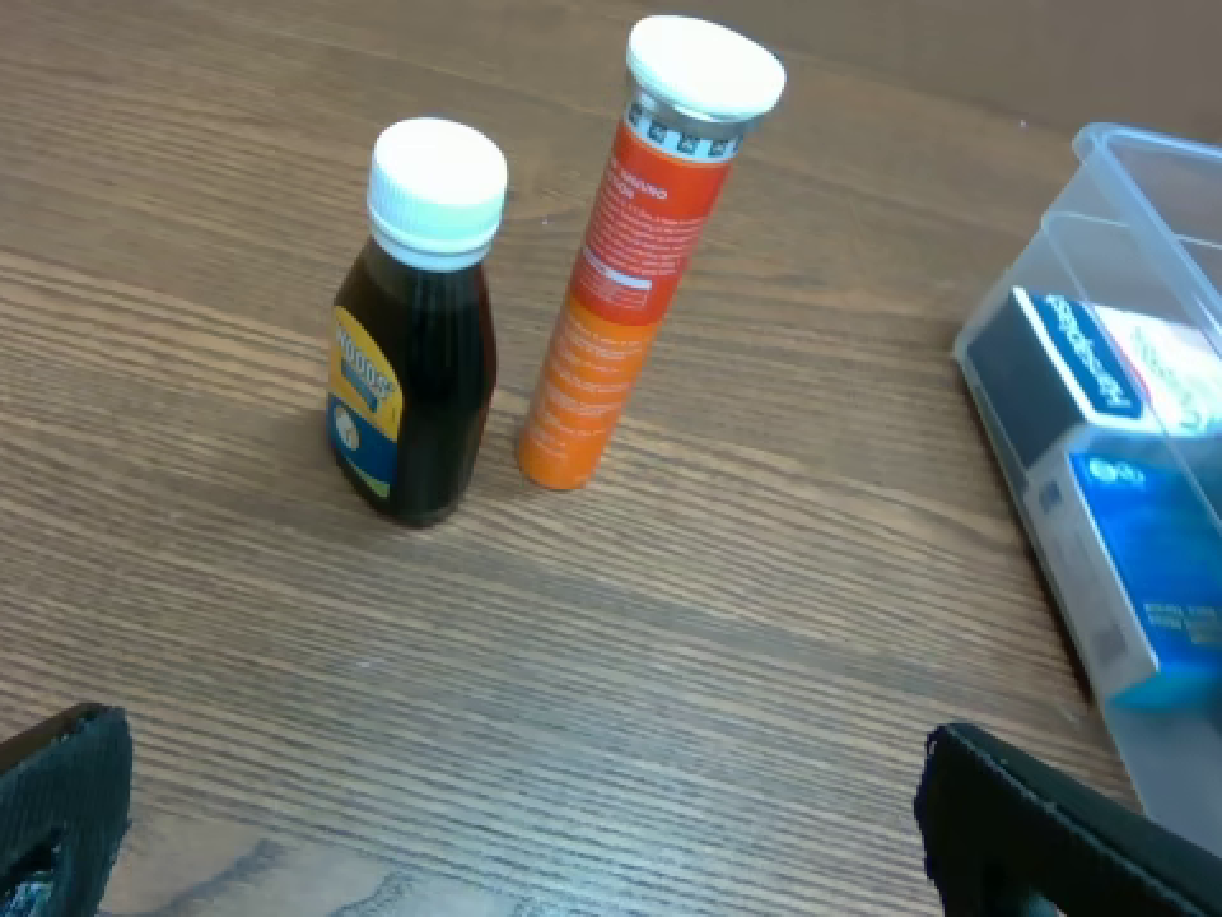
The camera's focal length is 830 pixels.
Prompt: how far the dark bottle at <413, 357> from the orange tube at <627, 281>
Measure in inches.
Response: 2.2 inches.

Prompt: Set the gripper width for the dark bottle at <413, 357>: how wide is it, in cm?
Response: 4.0 centimeters.

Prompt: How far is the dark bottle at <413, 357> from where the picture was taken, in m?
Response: 0.201 meters.

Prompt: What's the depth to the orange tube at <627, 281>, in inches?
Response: 8.1 inches.

